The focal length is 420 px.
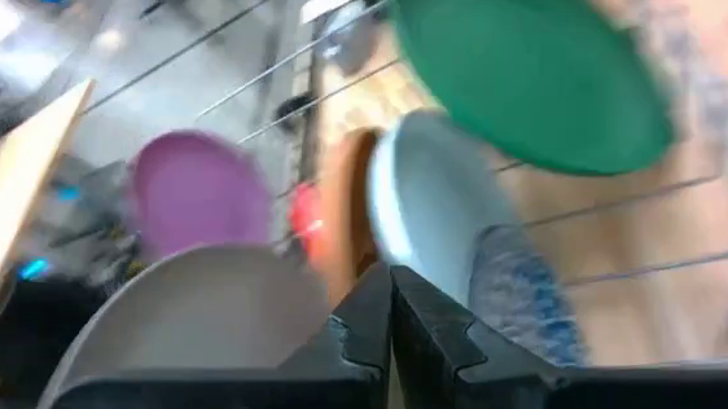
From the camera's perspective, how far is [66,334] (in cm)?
196.0

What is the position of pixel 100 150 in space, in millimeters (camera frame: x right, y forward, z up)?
(-2129, 3307, 434)

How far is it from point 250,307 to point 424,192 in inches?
6.21

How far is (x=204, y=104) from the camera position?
2.815 metres

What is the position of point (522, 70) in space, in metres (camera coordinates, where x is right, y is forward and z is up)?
(0.129, 0.345, 0.109)

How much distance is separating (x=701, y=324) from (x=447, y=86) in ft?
0.855

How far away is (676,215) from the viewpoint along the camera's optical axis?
35.7 centimetres

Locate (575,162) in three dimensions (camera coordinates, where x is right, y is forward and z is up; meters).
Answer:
(0.139, 0.278, 0.028)

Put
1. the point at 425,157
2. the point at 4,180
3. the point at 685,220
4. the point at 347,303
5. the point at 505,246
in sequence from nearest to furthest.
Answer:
the point at 347,303
the point at 505,246
the point at 425,157
the point at 685,220
the point at 4,180

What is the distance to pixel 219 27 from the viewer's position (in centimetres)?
312.5

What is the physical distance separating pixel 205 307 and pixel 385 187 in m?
0.153

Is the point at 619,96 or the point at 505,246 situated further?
the point at 619,96

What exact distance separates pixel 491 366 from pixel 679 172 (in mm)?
408

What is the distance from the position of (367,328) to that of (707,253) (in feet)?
1.243

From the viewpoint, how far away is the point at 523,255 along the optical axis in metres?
0.263

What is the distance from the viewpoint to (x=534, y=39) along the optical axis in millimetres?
373

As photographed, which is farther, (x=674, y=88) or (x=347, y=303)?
(x=674, y=88)

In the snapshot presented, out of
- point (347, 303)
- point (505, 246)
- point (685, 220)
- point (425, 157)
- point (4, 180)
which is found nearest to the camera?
point (347, 303)

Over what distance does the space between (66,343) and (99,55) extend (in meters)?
3.430

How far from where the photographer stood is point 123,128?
329.1 cm

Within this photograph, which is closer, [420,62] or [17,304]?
[420,62]

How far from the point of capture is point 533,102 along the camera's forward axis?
1.059 feet

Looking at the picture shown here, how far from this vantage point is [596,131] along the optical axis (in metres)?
0.324
